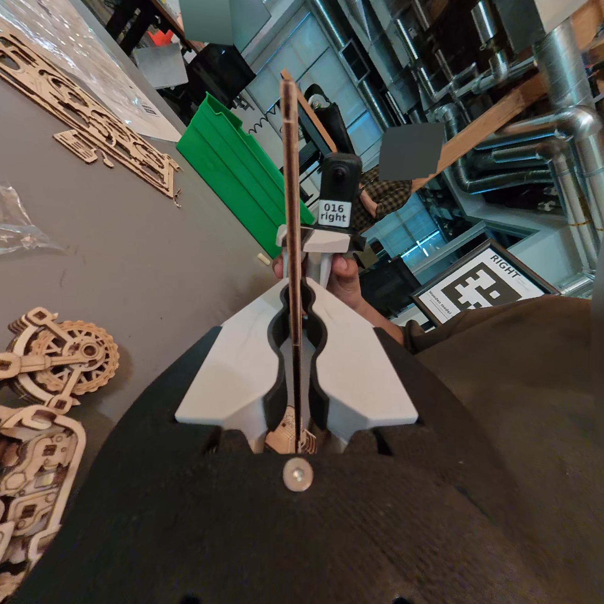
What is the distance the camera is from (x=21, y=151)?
0.617ft

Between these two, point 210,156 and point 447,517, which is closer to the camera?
point 447,517

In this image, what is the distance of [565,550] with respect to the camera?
6.25 inches

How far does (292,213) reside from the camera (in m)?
0.086

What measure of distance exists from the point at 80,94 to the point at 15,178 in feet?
0.652

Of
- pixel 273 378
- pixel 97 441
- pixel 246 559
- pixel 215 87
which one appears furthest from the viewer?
pixel 215 87

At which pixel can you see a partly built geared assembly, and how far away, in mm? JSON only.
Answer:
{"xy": [62, 353], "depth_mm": 105}

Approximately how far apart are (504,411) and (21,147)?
0.460 metres

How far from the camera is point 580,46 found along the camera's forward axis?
6.913 feet

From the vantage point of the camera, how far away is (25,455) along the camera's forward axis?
0.270 ft

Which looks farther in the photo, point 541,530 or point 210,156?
point 210,156

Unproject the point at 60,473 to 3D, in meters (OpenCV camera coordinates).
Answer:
(-0.083, 0.059, 0.087)

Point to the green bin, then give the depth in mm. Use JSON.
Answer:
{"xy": [235, 173], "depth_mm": 448}

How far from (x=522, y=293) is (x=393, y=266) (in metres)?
1.582

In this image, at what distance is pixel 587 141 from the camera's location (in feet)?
5.892

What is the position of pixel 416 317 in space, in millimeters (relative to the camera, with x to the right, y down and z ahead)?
(1325, 177, 2937)

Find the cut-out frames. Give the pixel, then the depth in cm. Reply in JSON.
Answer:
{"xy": [88, 114], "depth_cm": 27.8}

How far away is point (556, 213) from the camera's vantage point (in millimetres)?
2738

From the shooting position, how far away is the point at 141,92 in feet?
1.526

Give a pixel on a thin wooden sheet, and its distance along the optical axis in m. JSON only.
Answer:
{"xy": [291, 196], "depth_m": 0.083}

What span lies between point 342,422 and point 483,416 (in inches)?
9.87

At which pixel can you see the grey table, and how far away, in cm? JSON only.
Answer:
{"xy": [131, 261], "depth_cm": 21.3}
